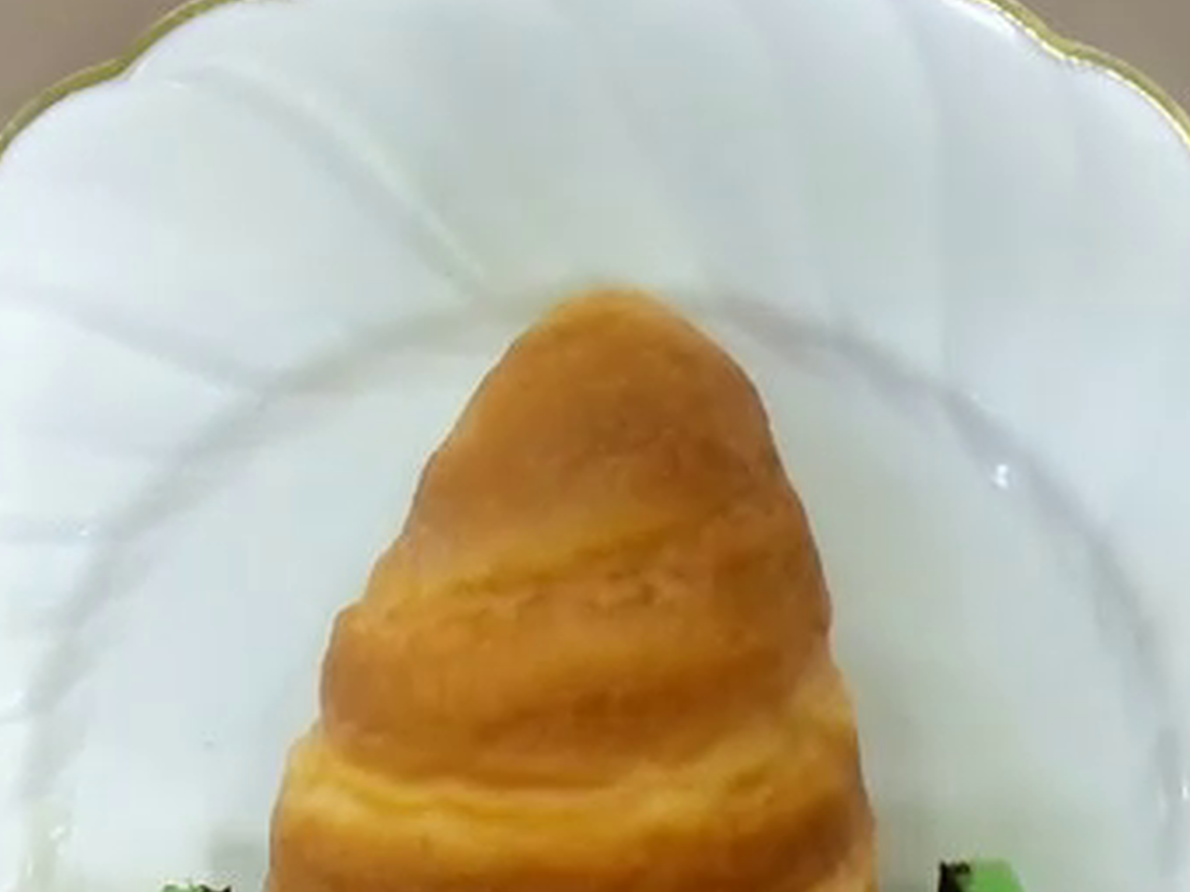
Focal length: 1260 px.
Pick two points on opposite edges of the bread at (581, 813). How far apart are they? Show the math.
True span ~ 5.8 cm
Endpoints: (278, 813), (866, 813)
Span in the image = 866 - 278 = 588 px
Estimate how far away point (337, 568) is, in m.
0.141
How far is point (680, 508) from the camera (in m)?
0.111
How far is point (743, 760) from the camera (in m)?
0.112
